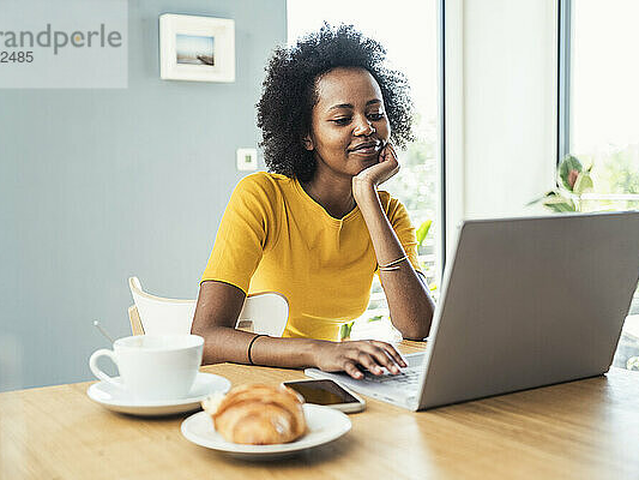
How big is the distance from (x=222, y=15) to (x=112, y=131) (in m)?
0.65

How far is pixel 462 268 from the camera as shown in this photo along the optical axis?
0.82m

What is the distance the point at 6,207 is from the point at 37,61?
0.52 meters

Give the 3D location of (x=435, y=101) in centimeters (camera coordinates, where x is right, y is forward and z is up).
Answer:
(56, 367, 67)

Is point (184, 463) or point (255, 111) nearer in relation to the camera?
point (184, 463)

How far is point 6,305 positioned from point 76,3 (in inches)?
43.8

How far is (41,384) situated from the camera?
105 inches

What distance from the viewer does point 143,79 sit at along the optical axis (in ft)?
9.29

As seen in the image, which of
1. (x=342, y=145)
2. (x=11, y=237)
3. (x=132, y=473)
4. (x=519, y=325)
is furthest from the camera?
(x=11, y=237)

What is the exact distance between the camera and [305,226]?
169 centimetres

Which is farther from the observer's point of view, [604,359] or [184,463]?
[604,359]

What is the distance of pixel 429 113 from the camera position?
367 cm

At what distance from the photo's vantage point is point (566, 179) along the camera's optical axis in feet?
10.2

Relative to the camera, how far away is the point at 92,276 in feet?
9.09

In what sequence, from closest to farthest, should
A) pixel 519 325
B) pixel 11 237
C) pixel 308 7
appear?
pixel 519 325, pixel 11 237, pixel 308 7

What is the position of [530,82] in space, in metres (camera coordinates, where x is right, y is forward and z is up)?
(0.94, 3.37, 0.70)

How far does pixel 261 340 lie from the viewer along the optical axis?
1202 mm

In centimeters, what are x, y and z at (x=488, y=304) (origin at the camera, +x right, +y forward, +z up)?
(19, 87, -7)

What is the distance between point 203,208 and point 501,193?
1.37m

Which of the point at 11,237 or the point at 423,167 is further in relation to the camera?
the point at 423,167

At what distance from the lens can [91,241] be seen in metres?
2.77

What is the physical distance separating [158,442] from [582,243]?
21.4 inches

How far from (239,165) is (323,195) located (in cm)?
133
